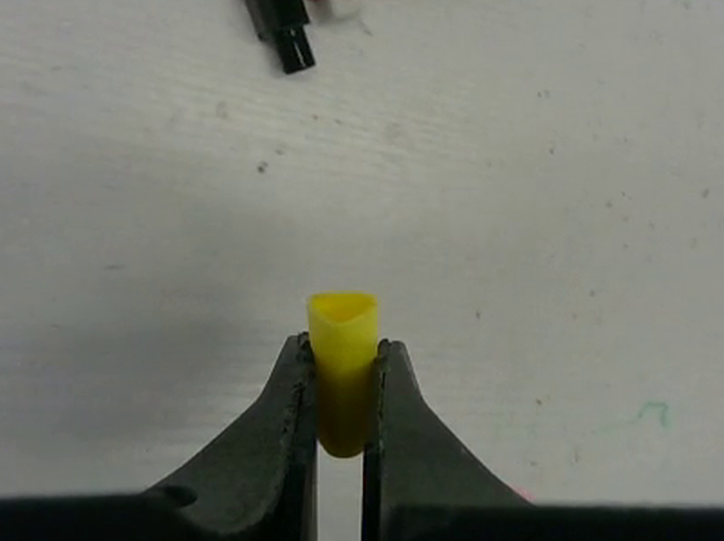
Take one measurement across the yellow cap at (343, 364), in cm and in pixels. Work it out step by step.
True span ≈ 3.1 cm
Opposite edges: (343, 293), (343, 457)
Span in pixels = 457 − 293 = 164 px
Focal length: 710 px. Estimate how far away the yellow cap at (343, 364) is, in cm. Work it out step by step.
Distance = focal length × true span / span in pixels = 710 × 3.1 / 164 = 13.4 cm
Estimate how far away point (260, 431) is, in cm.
9.7
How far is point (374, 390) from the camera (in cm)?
12.7
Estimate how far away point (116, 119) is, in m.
0.174
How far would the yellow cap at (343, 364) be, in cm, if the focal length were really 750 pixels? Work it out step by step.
Distance = focal length × true span / span in pixels = 750 × 3.1 / 164 = 14.2 cm
